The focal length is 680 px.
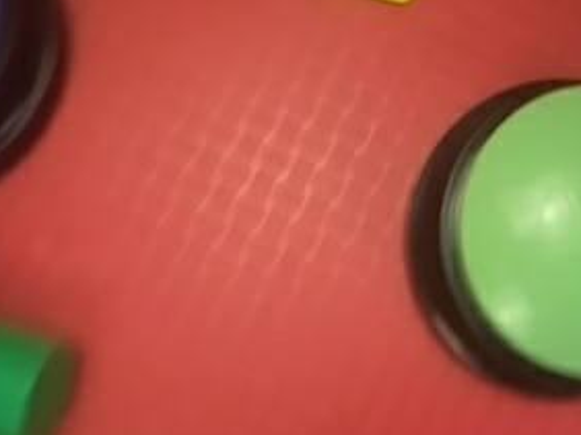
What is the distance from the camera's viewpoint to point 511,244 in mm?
154

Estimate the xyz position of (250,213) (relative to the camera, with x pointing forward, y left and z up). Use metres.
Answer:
(0.194, 0.011, 0.001)

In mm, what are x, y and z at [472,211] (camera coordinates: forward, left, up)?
(156, -42, 2)

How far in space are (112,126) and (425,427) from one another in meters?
0.122

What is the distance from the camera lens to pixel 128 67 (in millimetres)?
201

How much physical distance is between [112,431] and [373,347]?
0.077 metres

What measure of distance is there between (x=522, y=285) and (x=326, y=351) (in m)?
0.061

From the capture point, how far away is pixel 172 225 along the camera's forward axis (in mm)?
195

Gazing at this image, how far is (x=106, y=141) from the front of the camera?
0.199 meters

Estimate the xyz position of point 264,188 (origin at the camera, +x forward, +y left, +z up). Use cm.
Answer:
(19.5, 0.7, 0.8)

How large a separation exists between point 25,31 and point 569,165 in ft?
0.466

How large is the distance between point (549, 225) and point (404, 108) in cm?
6.0

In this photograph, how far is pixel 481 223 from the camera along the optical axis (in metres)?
0.156

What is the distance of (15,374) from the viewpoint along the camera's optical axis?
6.61 inches

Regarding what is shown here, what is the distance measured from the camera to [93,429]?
18.9 centimetres

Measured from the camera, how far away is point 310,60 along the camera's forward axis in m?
0.199

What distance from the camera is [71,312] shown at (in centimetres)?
19.3

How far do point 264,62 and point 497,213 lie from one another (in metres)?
0.082
